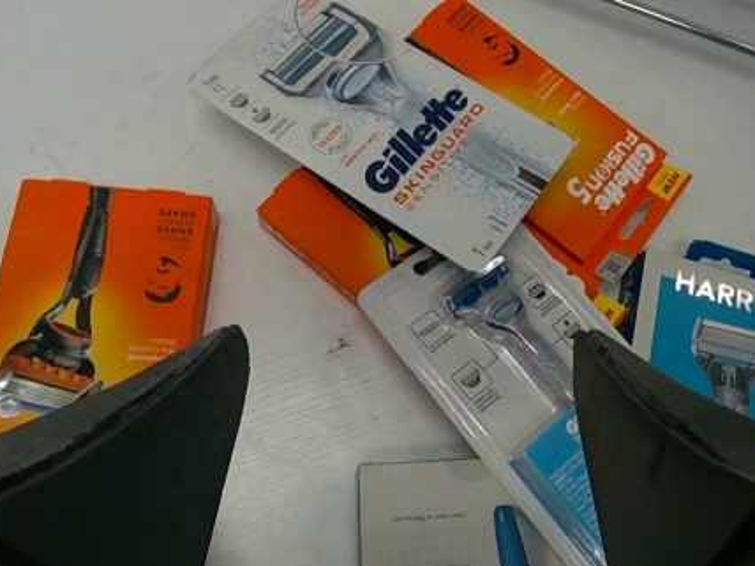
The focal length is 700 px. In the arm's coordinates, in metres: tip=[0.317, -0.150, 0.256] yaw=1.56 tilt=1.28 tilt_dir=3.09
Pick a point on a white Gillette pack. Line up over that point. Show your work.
White Gillette pack: pixel (484, 337)
Spot straight below the gripper: (356, 463)
Gap right in the image ≈ 0.061 m
Gap up in the image ≈ 0.063 m
Image right, in the arm's axes = (cos(yaw), sin(yaw)) = (cos(1.56), sin(1.56)) = (0.011, 1.000)
Image up, in the arm's axes = (-sin(yaw), cos(yaw)) = (-1.000, 0.011)
Move = gap right × image right + gap up × image up = 0.061 × (0.011, 1.000) + 0.063 × (-1.000, 0.011) = (-0.062, 0.062) m
New position = tip + move = (0.317, -0.150) + (-0.062, 0.062) = (0.255, -0.088) m
Distance to move = √((-0.062)² + 0.062²) = 0.088 m
Lined up before moving (within 0.02 m)? 0.088 ≥ 0.02, so no
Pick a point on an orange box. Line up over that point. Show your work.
Orange box: pixel (104, 279)
Spot straight below the gripper: (356, 463)
Gap right in the image ≈ -0.136 m
Gap up in the image ≈ 0.084 m
Image right, in the arm's axes = (cos(yaw), sin(yaw)) = (cos(1.56), sin(1.56)) = (0.011, 1.000)
Image up, in the arm's axes = (-sin(yaw), cos(yaw)) = (-1.000, 0.011)
Move = gap right × image right + gap up × image up = -0.136 × (0.011, 1.000) + 0.084 × (-1.000, 0.011) = (-0.085, -0.135) m
New position = tip + move = (0.317, -0.150) + (-0.085, -0.135) = (0.232, -0.285) m
Distance to move = √((-0.085)² + (-0.135)²) = 0.160 m
Lined up before moving (within 0.02 m)? 0.160 ≥ 0.02, so no
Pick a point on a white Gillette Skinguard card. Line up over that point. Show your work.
White Gillette Skinguard card: pixel (406, 134)
Spot straight below the gripper: (356, 463)
Gap right in the image ≈ 0.014 m
Gap up in the image ≈ 0.170 m
Image right, in the arm's axes = (cos(yaw), sin(yaw)) = (cos(1.56), sin(1.56)) = (0.011, 1.000)
Image up, in the arm's axes = (-sin(yaw), cos(yaw)) = (-1.000, 0.011)
Move = gap right × image right + gap up × image up = 0.014 × (0.011, 1.000) + 0.170 × (-1.000, 0.011) = (-0.170, 0.016) m
New position = tip + move = (0.317, -0.150) + (-0.170, 0.016) = (0.147, -0.134) m
Distance to move = √((-0.170)² + 0.016²) = 0.171 m
Lined up before moving (within 0.02 m)? 0.171 ≥ 0.02, so no
